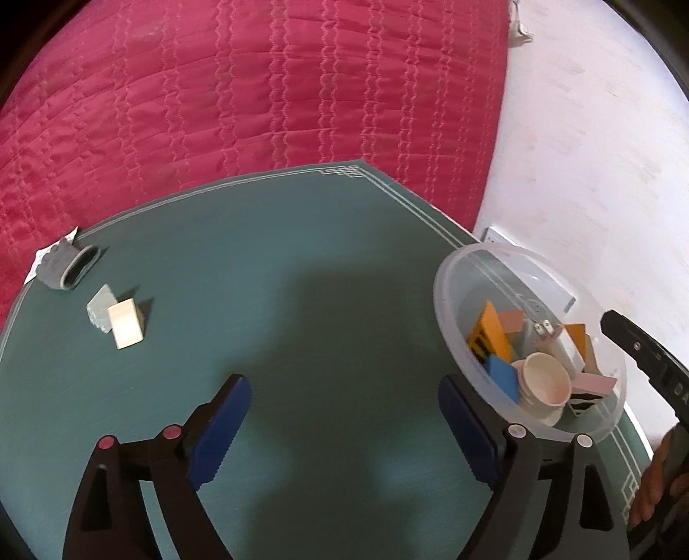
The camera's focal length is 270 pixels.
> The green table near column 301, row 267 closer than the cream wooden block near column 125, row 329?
No.
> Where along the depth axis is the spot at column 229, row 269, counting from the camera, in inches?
10.0
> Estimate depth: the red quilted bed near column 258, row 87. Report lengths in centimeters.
34.8
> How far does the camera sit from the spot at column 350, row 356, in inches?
7.6
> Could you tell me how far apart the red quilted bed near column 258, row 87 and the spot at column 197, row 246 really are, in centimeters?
33.5
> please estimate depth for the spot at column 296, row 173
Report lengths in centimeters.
45.3
